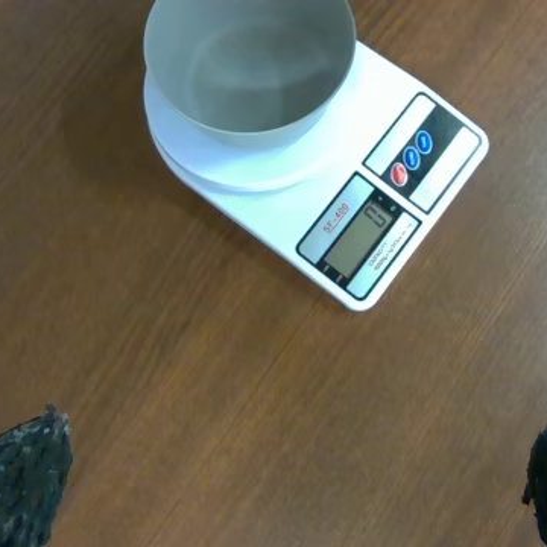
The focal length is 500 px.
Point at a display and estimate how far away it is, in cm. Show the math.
Location: (362, 234)
Opposite edges: (336, 269), (381, 209)
Size in pixels = √((381 - 336)² + (269 - 209)²) = 75 px
Real size ≈ 5.1 cm
Distance from the camera = focal length × real size / size in pixels = 500 × 5.1 / 75 = 34.0 cm
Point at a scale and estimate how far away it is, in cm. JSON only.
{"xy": [339, 196], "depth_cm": 32.3}
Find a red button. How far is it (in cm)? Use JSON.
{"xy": [400, 173], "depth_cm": 32.9}
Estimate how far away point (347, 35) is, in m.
0.28
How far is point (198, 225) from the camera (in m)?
0.34
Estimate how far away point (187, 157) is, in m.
0.31
